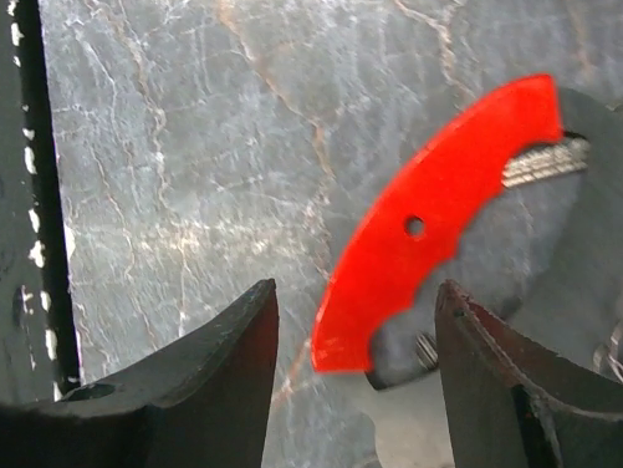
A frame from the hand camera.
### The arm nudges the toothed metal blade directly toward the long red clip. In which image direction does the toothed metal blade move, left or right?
left

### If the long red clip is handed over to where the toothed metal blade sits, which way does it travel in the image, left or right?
right

